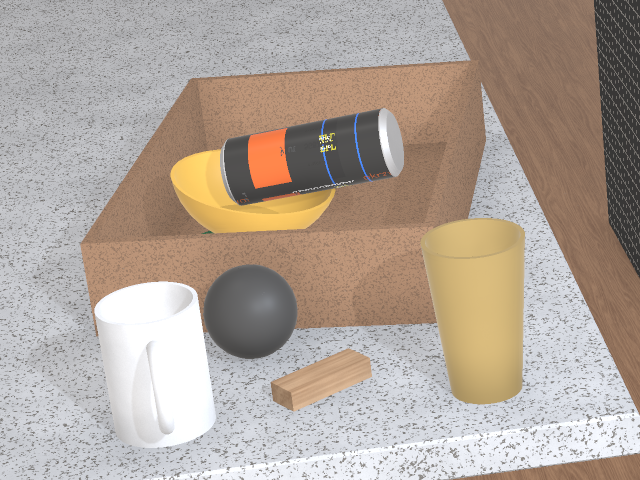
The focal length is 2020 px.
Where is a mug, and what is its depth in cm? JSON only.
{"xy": [155, 364], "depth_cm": 126.9}
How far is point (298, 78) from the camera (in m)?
1.789
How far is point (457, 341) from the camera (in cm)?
130.8
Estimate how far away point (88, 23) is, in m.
2.311
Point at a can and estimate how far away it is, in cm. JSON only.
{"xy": [312, 157], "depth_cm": 151.8}
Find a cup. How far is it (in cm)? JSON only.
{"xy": [479, 305], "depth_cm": 128.9}
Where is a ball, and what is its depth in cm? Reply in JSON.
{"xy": [250, 311], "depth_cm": 139.0}
